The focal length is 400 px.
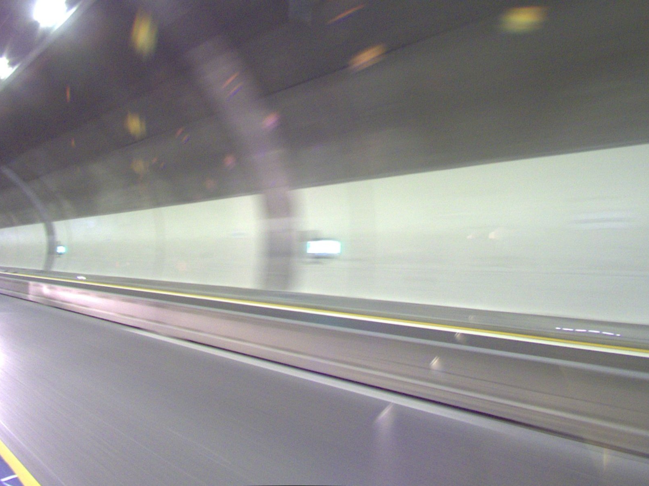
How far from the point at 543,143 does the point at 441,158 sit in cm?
195

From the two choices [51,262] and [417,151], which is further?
[51,262]

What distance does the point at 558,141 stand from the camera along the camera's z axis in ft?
25.5

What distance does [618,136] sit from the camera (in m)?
7.25

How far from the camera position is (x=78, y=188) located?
19.5 metres

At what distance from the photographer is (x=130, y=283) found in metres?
15.8

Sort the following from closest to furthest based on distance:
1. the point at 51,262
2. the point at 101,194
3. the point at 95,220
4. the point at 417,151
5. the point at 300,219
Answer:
the point at 417,151
the point at 300,219
the point at 101,194
the point at 95,220
the point at 51,262

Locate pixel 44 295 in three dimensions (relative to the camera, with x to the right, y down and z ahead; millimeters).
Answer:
(-7336, 1332, 10142)

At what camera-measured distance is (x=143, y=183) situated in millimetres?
16181

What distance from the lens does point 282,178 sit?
1191 cm

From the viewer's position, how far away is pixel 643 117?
275 inches

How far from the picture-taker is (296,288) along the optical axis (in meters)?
11.7

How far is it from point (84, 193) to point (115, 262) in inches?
154

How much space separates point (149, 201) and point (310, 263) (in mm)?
8806

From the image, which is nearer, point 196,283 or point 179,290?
point 179,290

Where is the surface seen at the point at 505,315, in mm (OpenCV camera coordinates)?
(3493, 1366, 8123)

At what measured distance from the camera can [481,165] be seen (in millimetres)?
8701

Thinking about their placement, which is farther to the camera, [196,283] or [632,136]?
[196,283]

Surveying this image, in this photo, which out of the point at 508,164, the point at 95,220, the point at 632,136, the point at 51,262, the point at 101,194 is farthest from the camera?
the point at 51,262

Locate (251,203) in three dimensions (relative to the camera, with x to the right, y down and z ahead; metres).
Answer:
(-2.39, -1.25, 13.00)

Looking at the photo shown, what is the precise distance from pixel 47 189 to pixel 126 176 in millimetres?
8672

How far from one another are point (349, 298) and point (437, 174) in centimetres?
364

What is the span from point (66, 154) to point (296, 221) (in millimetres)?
12688
